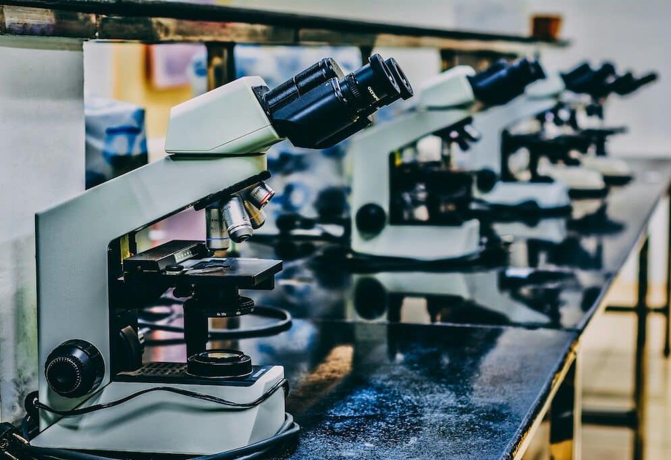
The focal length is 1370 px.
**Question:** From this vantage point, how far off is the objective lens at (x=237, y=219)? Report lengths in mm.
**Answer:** 1122 mm

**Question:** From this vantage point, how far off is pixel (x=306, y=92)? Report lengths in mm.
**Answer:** 1100 mm

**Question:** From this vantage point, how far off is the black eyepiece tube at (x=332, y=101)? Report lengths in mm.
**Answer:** 1092 mm

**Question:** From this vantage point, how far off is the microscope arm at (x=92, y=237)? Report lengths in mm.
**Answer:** 1154 mm

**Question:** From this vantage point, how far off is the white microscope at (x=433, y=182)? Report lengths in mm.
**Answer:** 2058 mm

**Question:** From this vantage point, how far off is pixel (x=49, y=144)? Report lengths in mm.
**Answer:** 1295 mm

